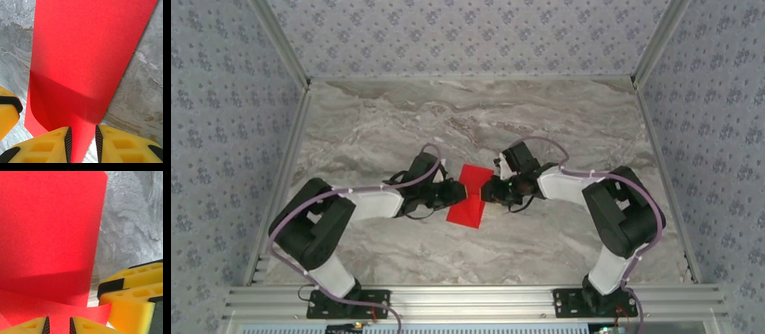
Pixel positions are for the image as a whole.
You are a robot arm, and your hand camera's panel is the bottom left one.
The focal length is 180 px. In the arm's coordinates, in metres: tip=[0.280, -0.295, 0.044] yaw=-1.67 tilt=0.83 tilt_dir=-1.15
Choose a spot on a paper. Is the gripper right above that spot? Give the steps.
Paper: pixel (45, 219)
Going straight down, the gripper lands at: (27, 311)
Gap right in the image ~ 0.015 m
Gap up in the image ~ 0.060 m
Image right, in the arm's axes = (cos(yaw), sin(yaw)) = (cos(-1.67), sin(-1.67)) = (-0.099, -0.995)
Image up, in the arm's axes = (-sin(yaw), cos(yaw)) = (0.995, -0.099)
Move = gap right * image right + gap up * image up = 0.015 * (-0.099, -0.995) + 0.060 * (0.995, -0.099) = (0.058, -0.021) m
New position = tip + move = (0.280, -0.295) + (0.058, -0.021) = (0.338, -0.316) m
Length of the move = sqrt(0.058**2 + (-0.021)**2) = 0.062 m
Lined up (within 0.02 m)? 0.062 >= 0.02, so no
